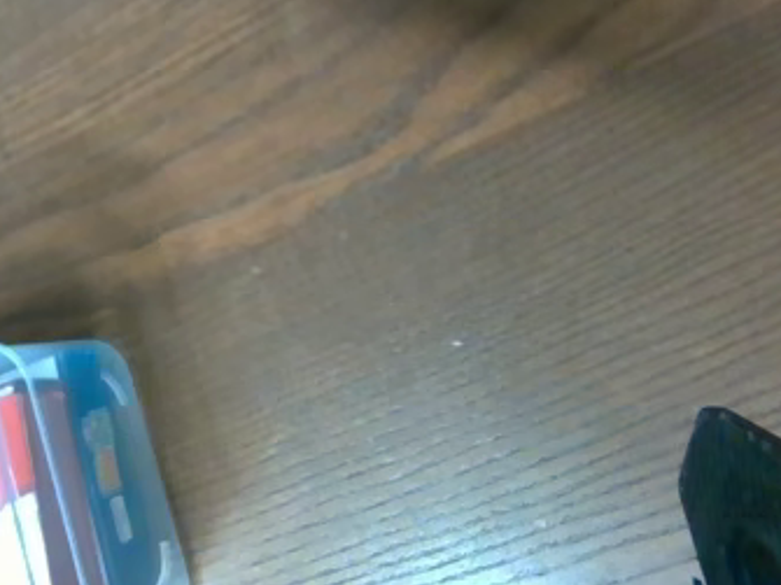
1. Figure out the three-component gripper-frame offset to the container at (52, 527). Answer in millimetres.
left by 85 mm / down by 133 mm / forward by 106 mm
